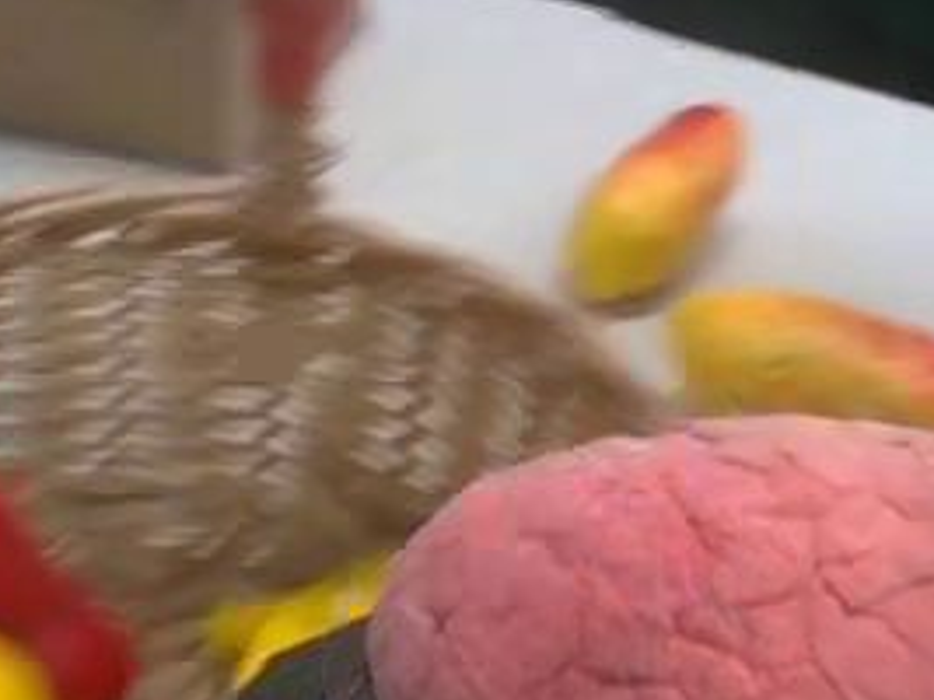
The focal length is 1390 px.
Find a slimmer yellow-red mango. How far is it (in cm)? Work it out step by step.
Position in the image: (648, 215)
Endpoints: (606, 176), (706, 235)
Apparent size = sqrt((706 - 606)^2 + (235 - 176)^2) = 116 px
Physical size: about 4.6 cm
Distance = focal length * physical size / apparent size = 1390 * 4.6 / 116 = 55.1 cm
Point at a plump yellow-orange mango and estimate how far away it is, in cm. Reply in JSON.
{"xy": [764, 355], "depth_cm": 43.4}
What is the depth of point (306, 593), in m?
0.334
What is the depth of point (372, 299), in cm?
30.5
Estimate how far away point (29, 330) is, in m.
0.293
